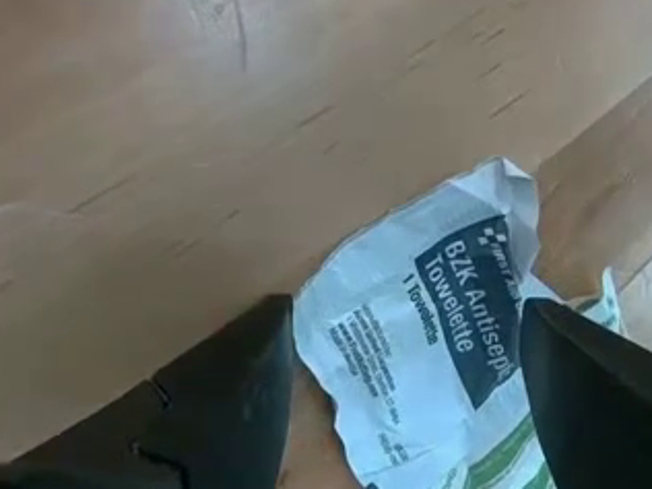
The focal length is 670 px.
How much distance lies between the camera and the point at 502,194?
0.374 ft

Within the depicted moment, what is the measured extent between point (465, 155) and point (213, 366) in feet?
0.182

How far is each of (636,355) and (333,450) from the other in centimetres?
5.3

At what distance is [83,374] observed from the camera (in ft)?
0.288

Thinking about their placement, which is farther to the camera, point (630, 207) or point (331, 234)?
point (630, 207)

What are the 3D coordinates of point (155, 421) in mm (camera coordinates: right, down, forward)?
(-17, 17, 66)

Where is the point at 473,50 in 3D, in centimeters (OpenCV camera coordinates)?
(2.4, -3.1, 10.5)

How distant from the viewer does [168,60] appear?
82mm

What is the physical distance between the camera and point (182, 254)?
9.0 centimetres

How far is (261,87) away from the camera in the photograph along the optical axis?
0.292 feet

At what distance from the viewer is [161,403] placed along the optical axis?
0.070 meters

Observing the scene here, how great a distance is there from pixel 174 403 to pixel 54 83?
1.51 inches

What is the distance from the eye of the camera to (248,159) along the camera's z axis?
0.091 m

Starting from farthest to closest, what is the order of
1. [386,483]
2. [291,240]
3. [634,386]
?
[386,483] > [291,240] > [634,386]

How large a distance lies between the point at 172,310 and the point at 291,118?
0.102ft

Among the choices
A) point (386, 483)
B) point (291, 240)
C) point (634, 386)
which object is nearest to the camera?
point (634, 386)

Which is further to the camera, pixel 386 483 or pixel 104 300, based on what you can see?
pixel 386 483

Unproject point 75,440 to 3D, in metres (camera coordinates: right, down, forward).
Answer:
(-0.023, 0.018, 0.063)

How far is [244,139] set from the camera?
0.296ft

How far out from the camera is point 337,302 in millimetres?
103

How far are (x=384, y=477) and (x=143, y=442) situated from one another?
2.59 inches

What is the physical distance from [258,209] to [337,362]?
2.9 centimetres
